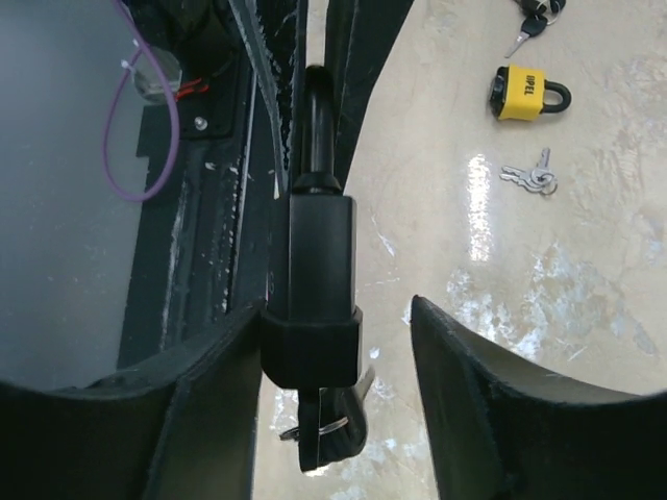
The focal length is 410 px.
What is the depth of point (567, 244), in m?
0.360
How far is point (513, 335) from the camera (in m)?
0.352
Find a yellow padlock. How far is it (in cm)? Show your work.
Position in the image: (519, 89)
Edge pixels: (491, 91), (570, 94)
Size in pixels = √((570 - 491)² + (94 - 91)²) = 79 px
True size ≈ 7.3 cm
Depth = focal length · true size / size in pixels = 410 · 7.3 / 79 = 37.9 cm
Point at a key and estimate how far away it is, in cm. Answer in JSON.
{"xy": [534, 26], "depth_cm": 40.8}
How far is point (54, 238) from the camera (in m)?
0.461
